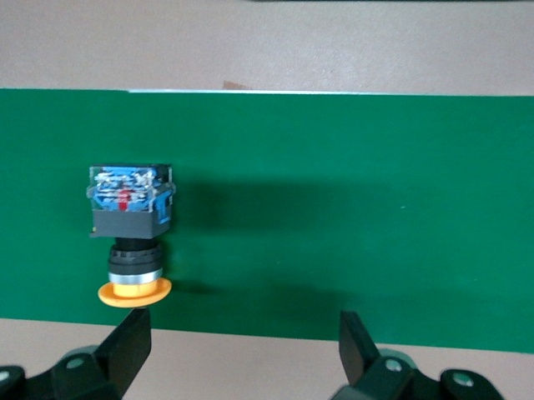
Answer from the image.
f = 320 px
Q1. An arrow drawn on the photo from the green conveyor belt @ [350, 209] to the yellow-capped button @ [129, 237] points which way horizontally, right or left?
(a) left (b) right
A1. (a) left

Q2. If we want the yellow-capped button @ [129, 237] and the green conveyor belt @ [350, 209] less likely to touch, which way should the yellow-capped button @ [129, 237] be nudged sideways in the picture, right or left?
(a) left (b) right
A2. (a) left

